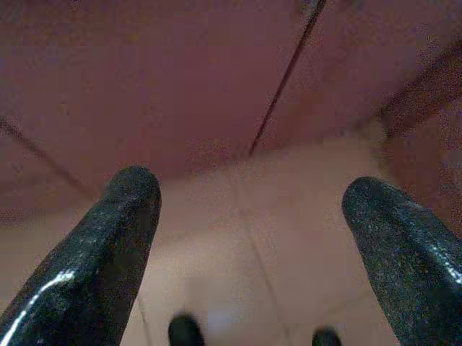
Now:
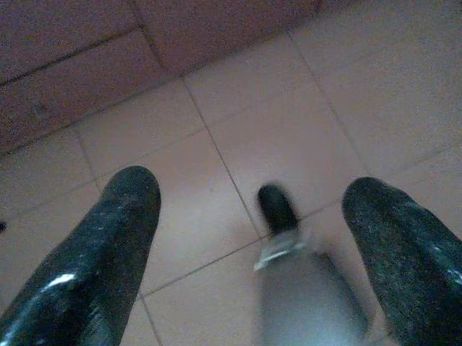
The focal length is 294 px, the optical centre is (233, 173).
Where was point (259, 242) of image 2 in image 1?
out of view
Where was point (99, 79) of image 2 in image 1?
[35, 202]
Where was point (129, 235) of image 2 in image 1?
on the gripper
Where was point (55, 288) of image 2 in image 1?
on the gripper
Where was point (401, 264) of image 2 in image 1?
on the gripper
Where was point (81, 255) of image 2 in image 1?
on the gripper
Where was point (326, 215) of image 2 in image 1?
out of view
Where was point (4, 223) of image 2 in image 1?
out of view
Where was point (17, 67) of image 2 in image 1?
out of view
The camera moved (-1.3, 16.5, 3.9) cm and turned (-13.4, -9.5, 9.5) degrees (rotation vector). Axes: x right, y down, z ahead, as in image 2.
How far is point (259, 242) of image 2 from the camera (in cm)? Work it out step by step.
Match in image 1: out of view, so can't triangulate
Depth by eye ~ 65.3 cm
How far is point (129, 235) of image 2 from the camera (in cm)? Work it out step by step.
Match in image 1: it moves with the camera, so can't triangulate
Depth by eye ~ 7.1 cm
